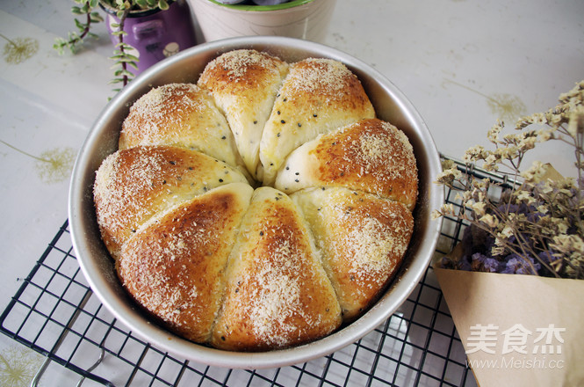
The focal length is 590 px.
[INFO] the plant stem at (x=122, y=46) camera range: 42.6 centimeters.
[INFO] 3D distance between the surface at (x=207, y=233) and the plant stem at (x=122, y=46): 17.6 centimeters.
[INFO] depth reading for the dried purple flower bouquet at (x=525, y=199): 31.4 centimeters.
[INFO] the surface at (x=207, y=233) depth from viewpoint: 33.1 centimeters.
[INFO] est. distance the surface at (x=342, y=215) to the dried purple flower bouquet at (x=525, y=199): 9.8 centimeters.
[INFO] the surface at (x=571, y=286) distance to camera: 31.4 centimeters.
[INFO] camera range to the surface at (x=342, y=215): 34.1 centimeters.
